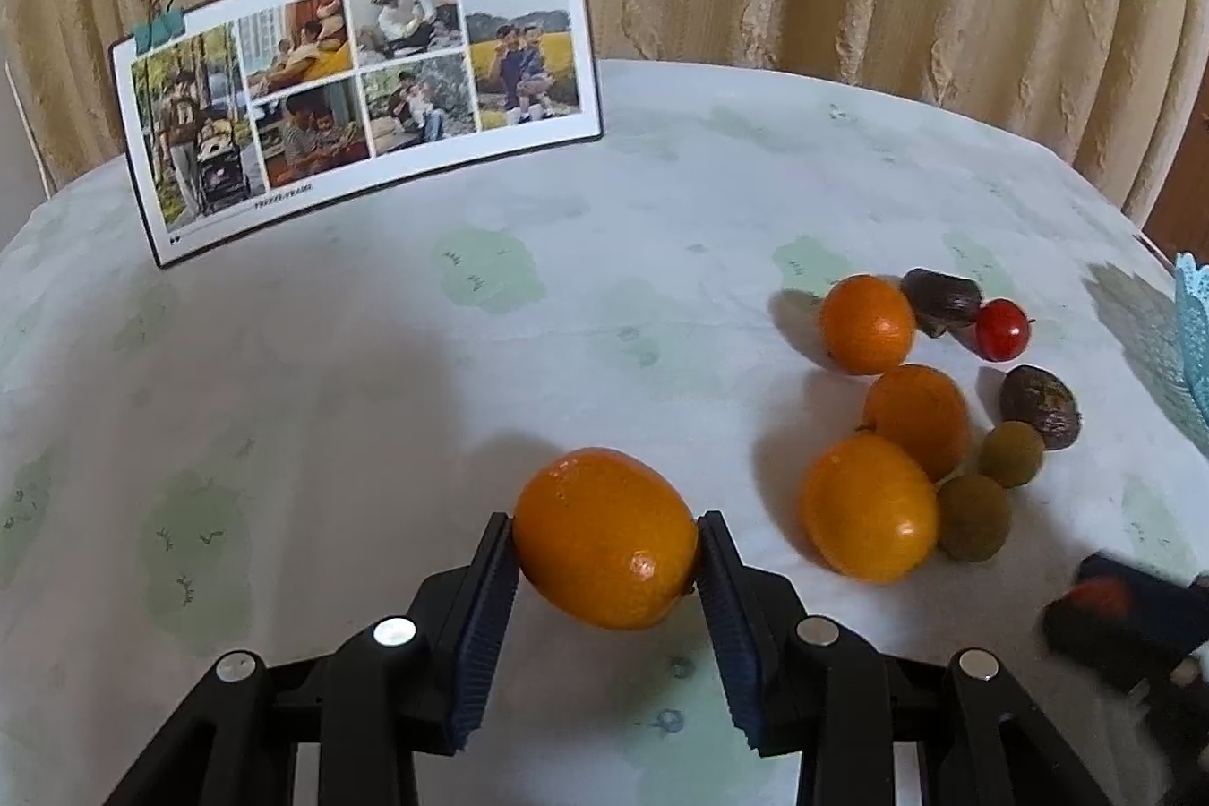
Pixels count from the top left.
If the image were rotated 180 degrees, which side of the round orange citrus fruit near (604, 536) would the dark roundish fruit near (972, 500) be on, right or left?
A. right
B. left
B
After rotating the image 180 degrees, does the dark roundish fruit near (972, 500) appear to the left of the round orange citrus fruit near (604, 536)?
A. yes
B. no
A
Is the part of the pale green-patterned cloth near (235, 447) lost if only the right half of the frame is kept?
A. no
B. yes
B
